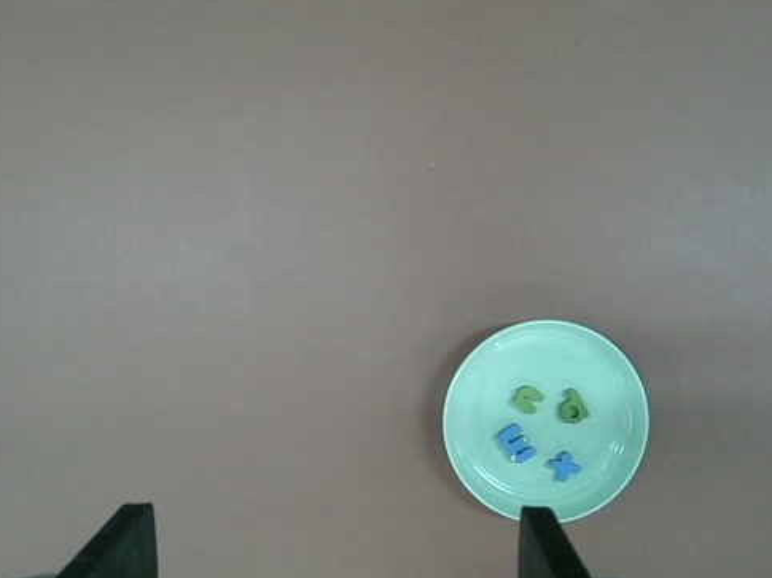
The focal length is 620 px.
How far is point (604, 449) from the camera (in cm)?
61.5
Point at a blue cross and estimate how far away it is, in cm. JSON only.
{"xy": [559, 464], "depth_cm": 61.3}
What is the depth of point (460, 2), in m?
0.613
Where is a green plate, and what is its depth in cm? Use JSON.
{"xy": [553, 357], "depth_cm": 61.5}
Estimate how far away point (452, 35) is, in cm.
61.4
